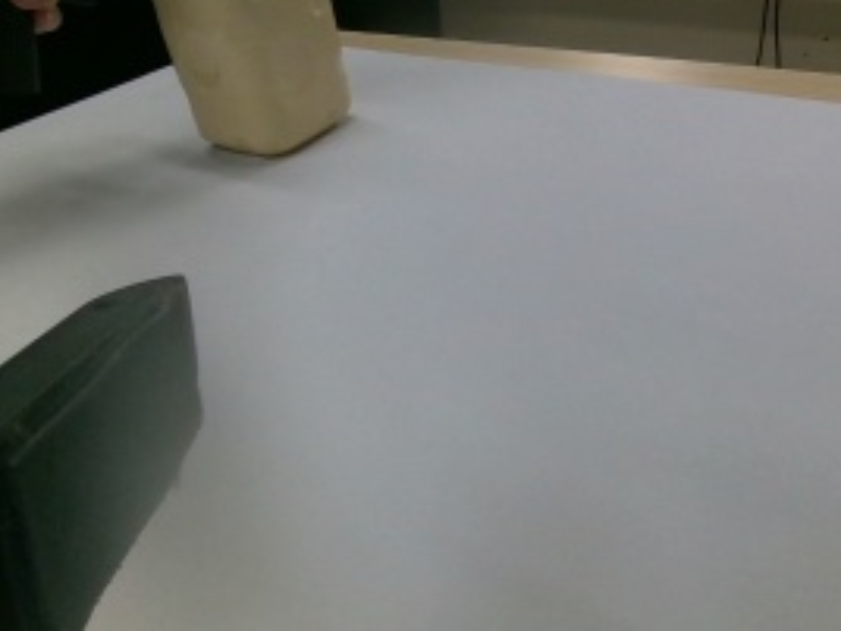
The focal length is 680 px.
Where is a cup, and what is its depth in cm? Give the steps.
Position in the image: (246, 14)
Edge pixels: (177, 71), (336, 32)
Size in pixels = sqrt((336 - 177)^2 + (71 - 32)^2) = 164 px
Real size ≈ 9.6 cm
Depth = focal length * real size / size in pixels = 680 * 9.6 / 164 = 39.8 cm
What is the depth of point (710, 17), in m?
1.401
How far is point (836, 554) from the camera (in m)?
0.164
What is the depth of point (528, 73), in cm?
48.1
